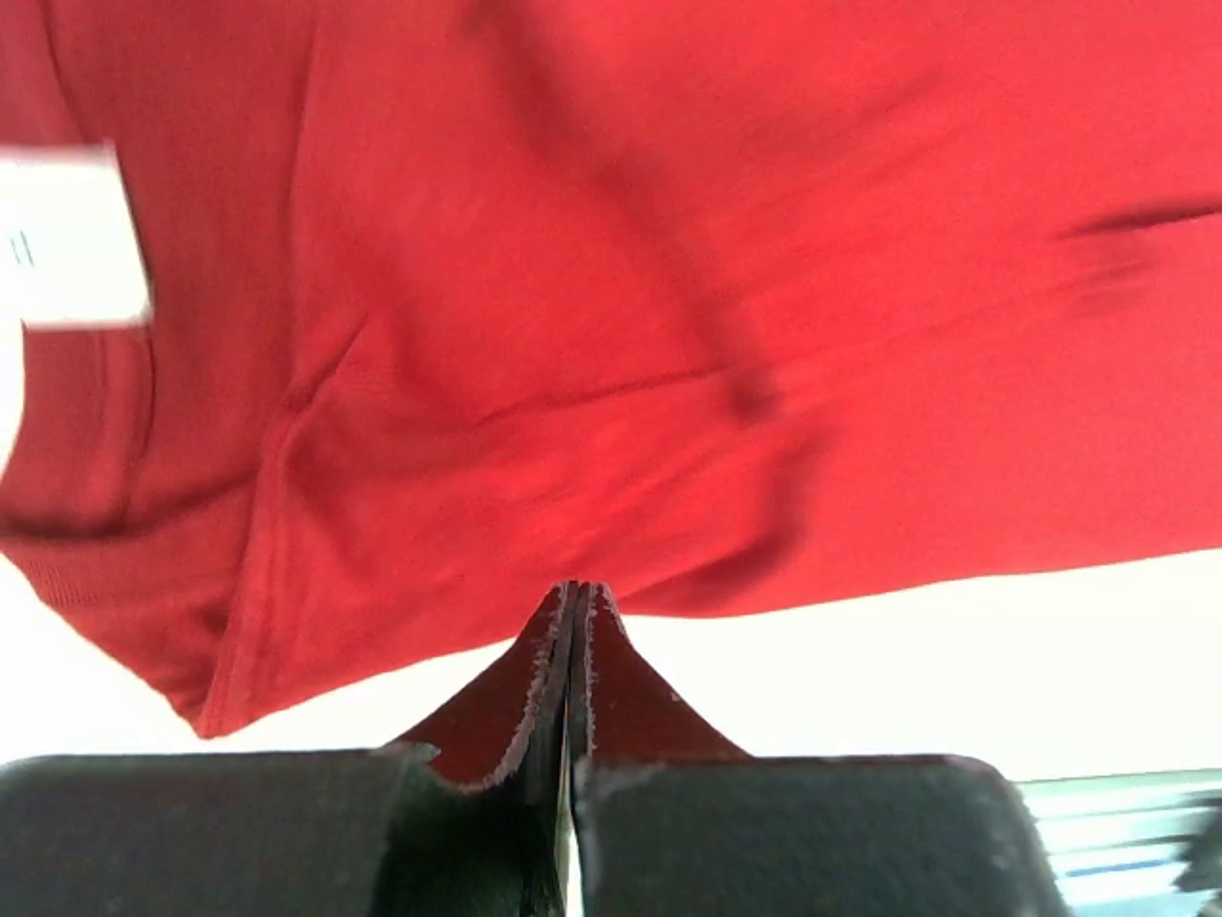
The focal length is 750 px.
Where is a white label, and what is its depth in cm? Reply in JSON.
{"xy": [67, 239], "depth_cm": 14.0}
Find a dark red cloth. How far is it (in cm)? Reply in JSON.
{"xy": [669, 287], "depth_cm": 17.2}
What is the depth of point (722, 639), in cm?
24.0
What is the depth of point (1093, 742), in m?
0.333
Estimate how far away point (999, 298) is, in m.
0.193
